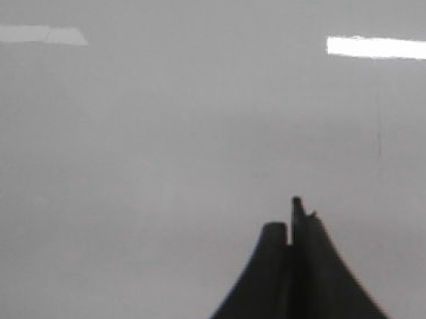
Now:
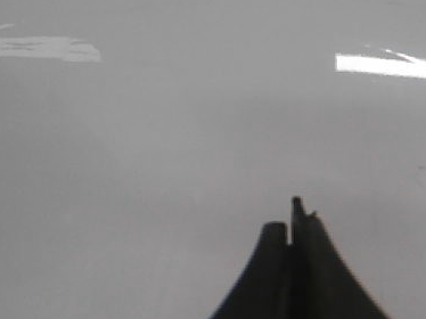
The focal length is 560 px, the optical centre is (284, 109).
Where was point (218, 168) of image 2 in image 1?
out of view
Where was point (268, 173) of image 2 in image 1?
out of view
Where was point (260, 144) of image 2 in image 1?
out of view
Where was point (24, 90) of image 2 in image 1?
out of view
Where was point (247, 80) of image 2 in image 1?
out of view
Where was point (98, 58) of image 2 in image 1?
out of view
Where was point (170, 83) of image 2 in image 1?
out of view
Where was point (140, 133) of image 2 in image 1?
out of view
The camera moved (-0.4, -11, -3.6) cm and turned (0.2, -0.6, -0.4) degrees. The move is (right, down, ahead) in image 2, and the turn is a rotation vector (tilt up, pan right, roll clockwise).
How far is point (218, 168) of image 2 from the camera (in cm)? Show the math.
Match in image 1: out of view, so can't triangulate
Estimated depth ≈ 36.1 cm
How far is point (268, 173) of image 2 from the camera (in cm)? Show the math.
Match in image 1: out of view, so can't triangulate
Estimated depth ≈ 35.5 cm
